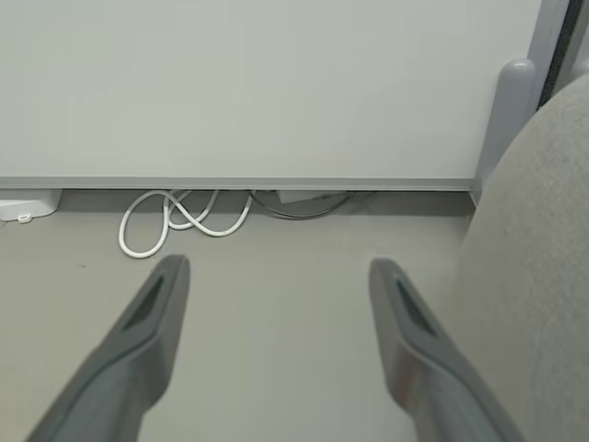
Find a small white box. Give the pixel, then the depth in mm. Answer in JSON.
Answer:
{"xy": [25, 206], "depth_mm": 729}

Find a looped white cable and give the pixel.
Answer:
(183, 217)

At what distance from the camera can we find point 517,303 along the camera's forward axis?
0.823 feet

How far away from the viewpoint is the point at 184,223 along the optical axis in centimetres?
70.4

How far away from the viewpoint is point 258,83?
575 mm

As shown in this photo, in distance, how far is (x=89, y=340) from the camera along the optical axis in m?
0.539

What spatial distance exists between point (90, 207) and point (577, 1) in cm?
72.7

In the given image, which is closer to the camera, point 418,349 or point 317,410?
point 418,349

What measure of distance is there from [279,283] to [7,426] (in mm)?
345

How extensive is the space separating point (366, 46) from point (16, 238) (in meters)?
0.588

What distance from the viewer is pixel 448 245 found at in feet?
2.145

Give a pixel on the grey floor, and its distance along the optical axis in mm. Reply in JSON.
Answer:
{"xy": [268, 400], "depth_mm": 473}

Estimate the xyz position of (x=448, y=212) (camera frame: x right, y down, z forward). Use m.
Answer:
(0.235, -0.012, 0.712)

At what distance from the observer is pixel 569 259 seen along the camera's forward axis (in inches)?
8.32

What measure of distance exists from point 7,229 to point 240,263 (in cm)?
39.7

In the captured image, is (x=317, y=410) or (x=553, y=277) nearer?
(x=553, y=277)

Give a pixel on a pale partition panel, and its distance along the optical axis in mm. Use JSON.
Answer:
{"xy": [175, 45], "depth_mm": 552}

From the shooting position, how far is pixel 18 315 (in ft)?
1.884

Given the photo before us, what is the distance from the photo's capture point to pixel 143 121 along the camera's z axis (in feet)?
2.030

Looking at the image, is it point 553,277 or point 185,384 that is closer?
point 553,277

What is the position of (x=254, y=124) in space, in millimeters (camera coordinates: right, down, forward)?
(-55, -126, 611)
